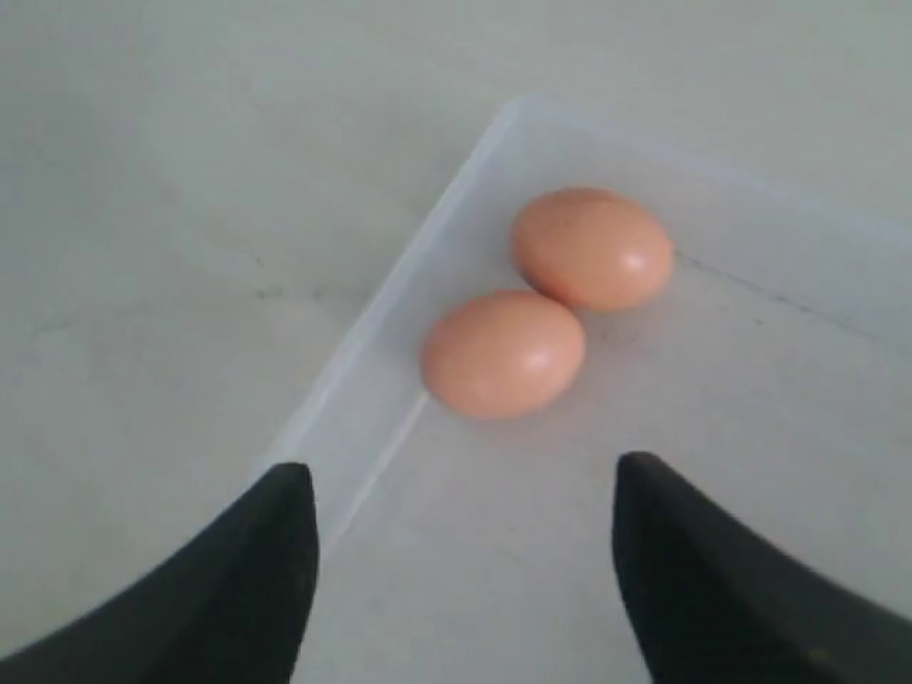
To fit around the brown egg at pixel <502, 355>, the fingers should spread 5.5 cm.
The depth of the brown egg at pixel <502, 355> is 22.9 cm.
